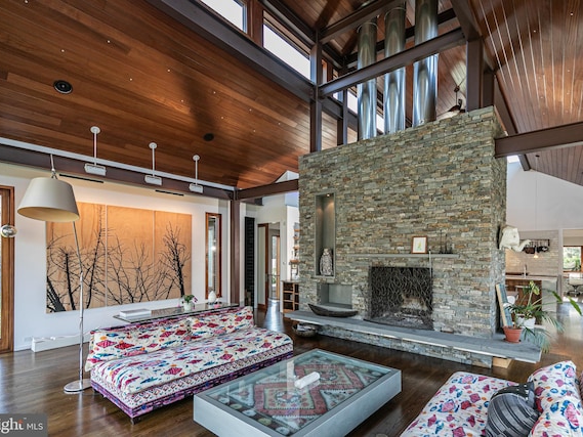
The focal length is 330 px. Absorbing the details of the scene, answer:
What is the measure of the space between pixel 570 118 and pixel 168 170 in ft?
24.1

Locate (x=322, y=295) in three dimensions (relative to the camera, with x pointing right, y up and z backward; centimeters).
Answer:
(58, -144, -620)

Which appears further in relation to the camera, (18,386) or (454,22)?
(454,22)

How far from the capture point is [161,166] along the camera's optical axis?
22.5ft

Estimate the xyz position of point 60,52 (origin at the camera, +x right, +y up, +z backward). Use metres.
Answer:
(-2.77, 2.00, -4.12)

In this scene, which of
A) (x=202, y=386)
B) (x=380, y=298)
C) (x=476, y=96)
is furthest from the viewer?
(x=380, y=298)

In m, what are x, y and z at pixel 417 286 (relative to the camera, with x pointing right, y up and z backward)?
(1.89, -1.01, -4.91)

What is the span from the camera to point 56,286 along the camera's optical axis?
19.2ft

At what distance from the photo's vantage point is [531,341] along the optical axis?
4083mm

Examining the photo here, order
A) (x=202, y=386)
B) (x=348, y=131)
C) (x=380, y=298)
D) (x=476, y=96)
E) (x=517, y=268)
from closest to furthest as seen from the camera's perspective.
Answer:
(x=202, y=386), (x=476, y=96), (x=380, y=298), (x=348, y=131), (x=517, y=268)

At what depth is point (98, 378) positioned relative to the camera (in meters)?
3.54

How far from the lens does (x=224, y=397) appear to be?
290 cm

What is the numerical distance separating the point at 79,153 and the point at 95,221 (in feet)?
4.27

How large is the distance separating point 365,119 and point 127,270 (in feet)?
18.0

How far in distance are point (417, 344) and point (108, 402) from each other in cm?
402

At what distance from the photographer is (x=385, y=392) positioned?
320 centimetres

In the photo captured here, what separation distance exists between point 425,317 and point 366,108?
12.5 feet

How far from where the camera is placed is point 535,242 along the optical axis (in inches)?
397

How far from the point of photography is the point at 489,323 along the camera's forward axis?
4195mm

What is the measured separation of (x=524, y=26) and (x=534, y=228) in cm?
861

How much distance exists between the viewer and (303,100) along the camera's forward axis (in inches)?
247

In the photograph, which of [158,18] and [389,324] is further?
[389,324]
